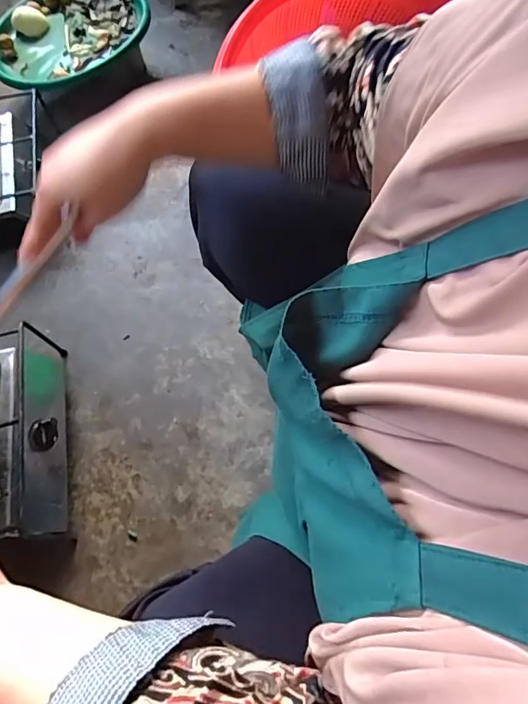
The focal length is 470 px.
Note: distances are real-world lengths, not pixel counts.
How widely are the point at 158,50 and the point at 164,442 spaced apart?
1.02 meters

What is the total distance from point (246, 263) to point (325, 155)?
0.24 metres

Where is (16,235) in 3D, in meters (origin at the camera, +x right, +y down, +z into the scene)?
(-0.480, -0.228, 0.860)

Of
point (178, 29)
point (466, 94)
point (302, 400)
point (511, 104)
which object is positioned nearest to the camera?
point (511, 104)

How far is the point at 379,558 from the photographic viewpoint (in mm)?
231

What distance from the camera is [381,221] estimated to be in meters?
0.27

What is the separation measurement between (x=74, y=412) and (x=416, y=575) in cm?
70.7

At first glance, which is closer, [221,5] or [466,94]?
[466,94]

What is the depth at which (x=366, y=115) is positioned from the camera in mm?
325

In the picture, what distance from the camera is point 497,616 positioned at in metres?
0.18

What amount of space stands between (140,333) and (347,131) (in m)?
0.60

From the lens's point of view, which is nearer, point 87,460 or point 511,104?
point 511,104

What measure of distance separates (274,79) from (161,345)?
0.58 m

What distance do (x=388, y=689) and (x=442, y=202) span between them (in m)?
0.20

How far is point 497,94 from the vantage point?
18.9 cm

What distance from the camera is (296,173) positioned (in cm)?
39.0

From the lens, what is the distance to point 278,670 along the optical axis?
0.30 m

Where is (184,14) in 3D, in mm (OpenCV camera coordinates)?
(-223, -945, 1190)

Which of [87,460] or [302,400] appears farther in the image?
[87,460]

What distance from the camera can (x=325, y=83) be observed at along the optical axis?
34.3cm

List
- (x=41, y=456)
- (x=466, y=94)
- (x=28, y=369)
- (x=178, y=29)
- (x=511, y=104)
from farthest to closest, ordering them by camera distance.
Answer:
(x=178, y=29) → (x=28, y=369) → (x=41, y=456) → (x=466, y=94) → (x=511, y=104)

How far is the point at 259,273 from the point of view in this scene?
616 mm

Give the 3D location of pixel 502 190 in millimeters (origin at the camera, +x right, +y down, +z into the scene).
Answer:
(102, -70, 200)
